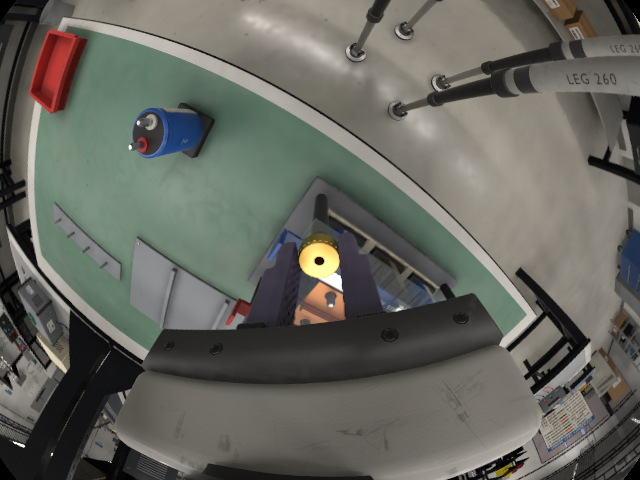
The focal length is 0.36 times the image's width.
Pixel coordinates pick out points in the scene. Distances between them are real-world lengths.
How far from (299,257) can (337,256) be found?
0.023 metres

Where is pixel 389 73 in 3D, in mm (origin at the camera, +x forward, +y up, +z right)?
(856, 771, 322)

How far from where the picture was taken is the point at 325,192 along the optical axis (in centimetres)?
26.2

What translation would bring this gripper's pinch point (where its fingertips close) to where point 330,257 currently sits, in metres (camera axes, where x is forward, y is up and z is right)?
(-0.010, -0.004, 0.007)

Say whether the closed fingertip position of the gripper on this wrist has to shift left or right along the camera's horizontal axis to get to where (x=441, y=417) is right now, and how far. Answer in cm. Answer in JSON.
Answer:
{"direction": "right", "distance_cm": 2.4}

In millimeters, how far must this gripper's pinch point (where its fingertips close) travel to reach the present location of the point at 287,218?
136

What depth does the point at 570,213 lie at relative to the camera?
1.096 m

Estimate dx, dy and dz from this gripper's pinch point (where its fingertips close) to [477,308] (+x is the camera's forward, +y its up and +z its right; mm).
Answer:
(-98, -12, 46)

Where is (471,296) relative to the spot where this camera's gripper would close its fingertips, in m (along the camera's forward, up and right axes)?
(-0.094, -0.010, 0.046)

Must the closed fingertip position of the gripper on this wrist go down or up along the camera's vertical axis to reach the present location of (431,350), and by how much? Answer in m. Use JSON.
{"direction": "down", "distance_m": 0.020}

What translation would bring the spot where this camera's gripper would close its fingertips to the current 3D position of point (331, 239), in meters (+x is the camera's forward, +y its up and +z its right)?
(-0.007, 0.007, 0.008)

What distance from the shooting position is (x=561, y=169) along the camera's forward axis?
962 mm

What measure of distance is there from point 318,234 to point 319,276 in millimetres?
27

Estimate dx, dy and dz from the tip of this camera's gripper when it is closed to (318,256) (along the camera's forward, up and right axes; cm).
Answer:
(-1.0, -0.3, 0.0)

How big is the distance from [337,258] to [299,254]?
24mm

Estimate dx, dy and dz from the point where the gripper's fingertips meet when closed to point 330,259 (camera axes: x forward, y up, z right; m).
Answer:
(-0.009, -0.005, 0.007)

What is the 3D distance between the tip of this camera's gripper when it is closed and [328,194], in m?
0.126

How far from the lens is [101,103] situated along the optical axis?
0.667 feet

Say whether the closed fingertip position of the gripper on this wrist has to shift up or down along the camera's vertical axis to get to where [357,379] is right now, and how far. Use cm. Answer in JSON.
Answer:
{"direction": "down", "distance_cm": 2.5}

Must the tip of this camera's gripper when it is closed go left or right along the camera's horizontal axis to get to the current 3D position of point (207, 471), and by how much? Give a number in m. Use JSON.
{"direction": "left", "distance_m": 0.022}
